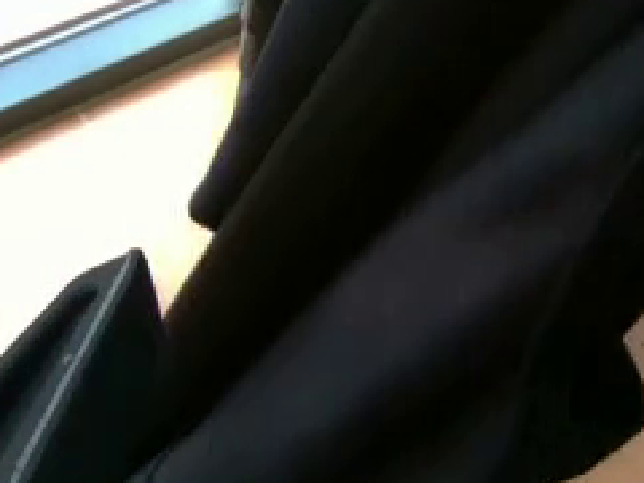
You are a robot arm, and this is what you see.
Work out how far the spot at pixel column 57, row 170 is from the camera's viewpoint. No need to be exact. Spell it out.
Answer:
One hundred twenty-one centimetres.
Say whether the spot at pixel column 81, row 57 is located less than 200 centimetres from the camera that shot this. (Y/N)
Answer:
Y.
For the log: distance between the spot at pixel column 124, row 189 and the spot at pixel column 57, row 170? No need to be exact. Spell it out.
Answer:
Nine centimetres.
I'd like the distance from the camera to the spot at pixel column 103, row 237. No need to be exact. Spell it out.
Answer:
One hundred nineteen centimetres.
How far is the spot at pixel column 124, row 189 from me, looking through this camera? No need to be exact. Spell it out.
Answer:
One hundred twenty-two centimetres.
Measure the spot at pixel column 81, row 57 to the spot at pixel column 103, row 237, straight line. No need to be exact. Spell it out.
Answer:
Twenty-four centimetres.
